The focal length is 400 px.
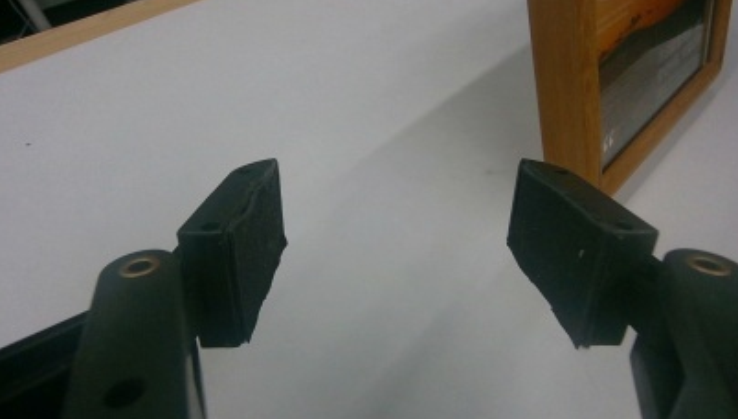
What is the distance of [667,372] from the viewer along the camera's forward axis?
6.4 cm

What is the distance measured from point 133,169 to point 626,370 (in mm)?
247

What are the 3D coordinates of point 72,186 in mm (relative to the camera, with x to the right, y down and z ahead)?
(-155, -12, 208)

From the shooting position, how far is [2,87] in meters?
0.267

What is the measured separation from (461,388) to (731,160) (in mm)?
200

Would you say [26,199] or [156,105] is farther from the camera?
[156,105]

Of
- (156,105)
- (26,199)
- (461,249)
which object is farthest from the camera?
(156,105)

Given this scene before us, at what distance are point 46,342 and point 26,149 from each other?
221 mm

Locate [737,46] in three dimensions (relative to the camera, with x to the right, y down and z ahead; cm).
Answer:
(27.0, -11.9, 28.7)

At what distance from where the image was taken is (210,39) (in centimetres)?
30.4

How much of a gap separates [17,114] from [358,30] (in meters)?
0.234

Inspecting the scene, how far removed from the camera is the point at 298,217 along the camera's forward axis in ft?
0.632

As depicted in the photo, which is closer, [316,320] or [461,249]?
[316,320]

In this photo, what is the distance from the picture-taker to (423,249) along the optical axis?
0.181 m

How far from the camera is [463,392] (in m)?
0.142

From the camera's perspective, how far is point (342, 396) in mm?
142

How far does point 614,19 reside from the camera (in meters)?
0.161

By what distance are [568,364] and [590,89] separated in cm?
10.5

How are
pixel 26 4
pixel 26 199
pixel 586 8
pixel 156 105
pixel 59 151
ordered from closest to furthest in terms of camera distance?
pixel 586 8
pixel 26 199
pixel 59 151
pixel 156 105
pixel 26 4

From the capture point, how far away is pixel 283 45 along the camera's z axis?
297 millimetres

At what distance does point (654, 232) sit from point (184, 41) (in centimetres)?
32.8

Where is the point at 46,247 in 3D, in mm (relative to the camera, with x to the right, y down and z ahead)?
(-148, 17, 184)

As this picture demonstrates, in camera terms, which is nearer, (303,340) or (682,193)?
(303,340)
